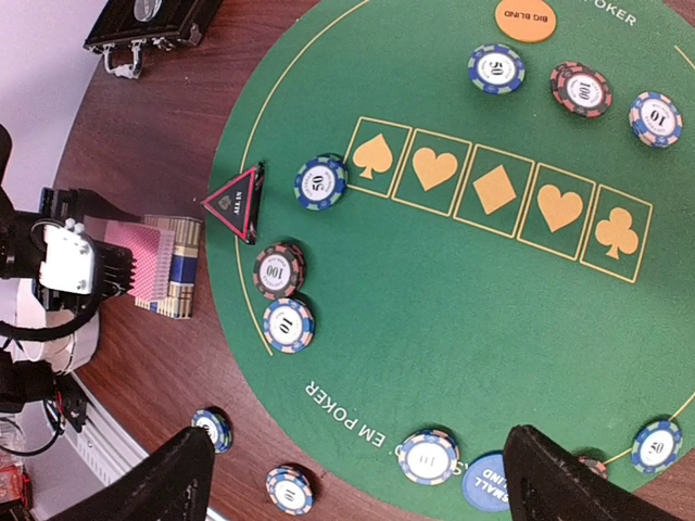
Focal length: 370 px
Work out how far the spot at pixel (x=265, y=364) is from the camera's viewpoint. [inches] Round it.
11
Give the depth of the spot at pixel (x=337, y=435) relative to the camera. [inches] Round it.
10
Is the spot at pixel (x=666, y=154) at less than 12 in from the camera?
Yes
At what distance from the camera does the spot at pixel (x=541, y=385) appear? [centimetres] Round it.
21
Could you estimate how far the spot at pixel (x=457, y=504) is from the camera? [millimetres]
219
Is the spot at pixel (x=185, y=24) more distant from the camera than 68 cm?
No
